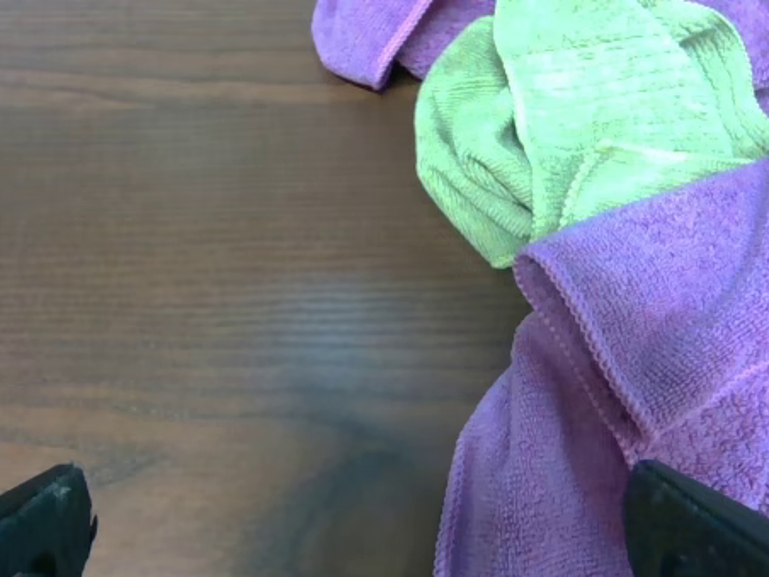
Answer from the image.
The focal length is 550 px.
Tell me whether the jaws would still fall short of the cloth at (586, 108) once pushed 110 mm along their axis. yes
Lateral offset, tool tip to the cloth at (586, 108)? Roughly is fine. 9 cm to the right
